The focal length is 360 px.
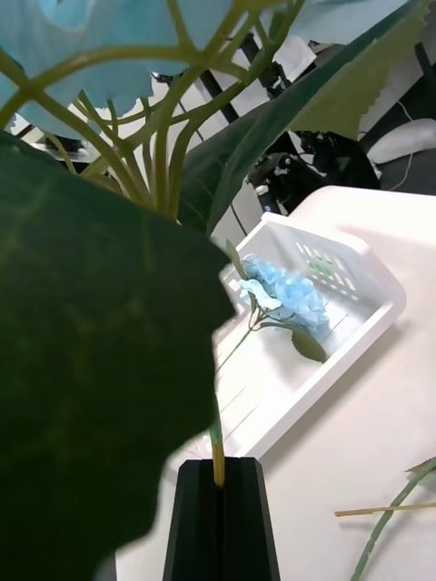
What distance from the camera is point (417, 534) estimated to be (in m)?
0.30

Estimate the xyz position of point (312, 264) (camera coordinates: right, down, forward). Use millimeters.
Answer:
(158, -43, 566)

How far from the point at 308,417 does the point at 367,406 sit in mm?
75

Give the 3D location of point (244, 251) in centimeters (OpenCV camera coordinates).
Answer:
(5.6, -7.0, 63.2)

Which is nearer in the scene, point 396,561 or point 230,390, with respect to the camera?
point 396,561

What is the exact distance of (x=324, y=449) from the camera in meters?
0.40

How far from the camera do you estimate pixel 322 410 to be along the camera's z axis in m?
0.44

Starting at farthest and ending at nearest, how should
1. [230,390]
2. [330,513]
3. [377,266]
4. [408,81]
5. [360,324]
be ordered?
1. [408,81]
2. [230,390]
3. [360,324]
4. [377,266]
5. [330,513]

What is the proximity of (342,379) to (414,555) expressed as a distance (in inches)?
7.37

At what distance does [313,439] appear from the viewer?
421mm

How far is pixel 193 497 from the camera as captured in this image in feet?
0.29

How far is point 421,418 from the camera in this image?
358 millimetres

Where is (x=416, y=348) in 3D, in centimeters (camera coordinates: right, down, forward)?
(23.4, 6.5, 40.9)

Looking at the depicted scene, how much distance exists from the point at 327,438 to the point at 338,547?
10.8 cm

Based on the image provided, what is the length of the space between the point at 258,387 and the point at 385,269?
24.1cm

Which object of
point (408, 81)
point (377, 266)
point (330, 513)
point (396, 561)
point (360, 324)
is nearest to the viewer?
point (396, 561)

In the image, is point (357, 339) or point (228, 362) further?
point (228, 362)

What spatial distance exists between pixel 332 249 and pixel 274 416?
225 millimetres

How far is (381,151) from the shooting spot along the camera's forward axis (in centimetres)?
196.2

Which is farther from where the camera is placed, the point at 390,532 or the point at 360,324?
the point at 360,324

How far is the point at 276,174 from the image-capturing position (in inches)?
35.80

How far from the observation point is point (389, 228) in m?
0.57

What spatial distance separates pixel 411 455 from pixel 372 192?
1.578ft
